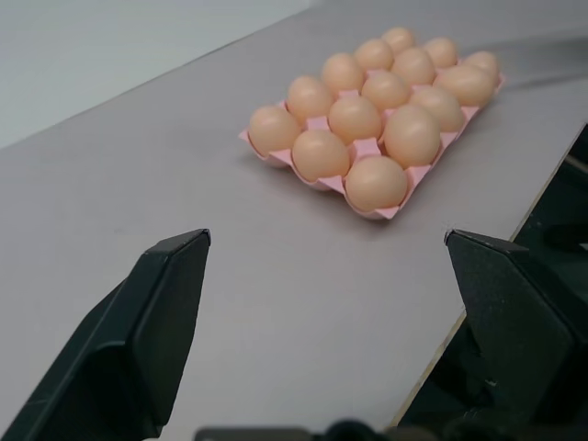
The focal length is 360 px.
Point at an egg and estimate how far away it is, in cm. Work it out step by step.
Location: (377, 183)
Edges: (346, 189), (406, 176)
Span in pixels = √((406 - 346)² + (189 - 176)²) = 61 px
Physical span ≈ 4.1 cm
Depth = focal length · physical span / span in pixels = 360 · 4.1 / 61 = 24.2 cm
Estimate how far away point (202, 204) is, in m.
0.267
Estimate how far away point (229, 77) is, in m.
0.380
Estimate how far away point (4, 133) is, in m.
0.323
